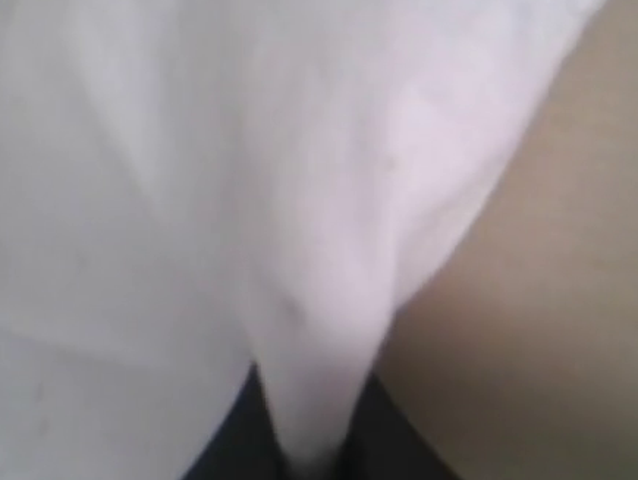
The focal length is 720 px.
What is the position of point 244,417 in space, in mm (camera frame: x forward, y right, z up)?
(95, -10, -23)

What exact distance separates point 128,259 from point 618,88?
10.3cm

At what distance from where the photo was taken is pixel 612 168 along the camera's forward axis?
0.104 meters

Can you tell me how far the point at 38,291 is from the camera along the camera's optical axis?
6.73 inches

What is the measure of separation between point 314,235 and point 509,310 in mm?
36

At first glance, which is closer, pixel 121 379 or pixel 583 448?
pixel 583 448

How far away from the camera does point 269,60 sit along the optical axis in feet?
0.456

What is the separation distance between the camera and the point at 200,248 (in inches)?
5.80

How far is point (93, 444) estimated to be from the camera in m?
0.160

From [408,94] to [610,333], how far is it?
49 millimetres

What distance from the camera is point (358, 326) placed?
123 mm

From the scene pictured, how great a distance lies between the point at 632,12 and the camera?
0.104m

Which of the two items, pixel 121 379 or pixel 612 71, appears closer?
pixel 612 71

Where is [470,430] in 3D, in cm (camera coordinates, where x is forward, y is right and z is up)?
(11.4, 2.3, -3.0)

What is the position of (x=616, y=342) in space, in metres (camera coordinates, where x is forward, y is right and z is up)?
(0.103, 0.042, -0.014)

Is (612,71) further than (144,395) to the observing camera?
No

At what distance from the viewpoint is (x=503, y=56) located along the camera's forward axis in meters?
0.115

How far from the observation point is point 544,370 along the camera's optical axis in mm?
108

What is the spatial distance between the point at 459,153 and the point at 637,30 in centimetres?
3.1

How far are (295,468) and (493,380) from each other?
0.127ft

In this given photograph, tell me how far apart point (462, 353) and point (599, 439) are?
2.3cm
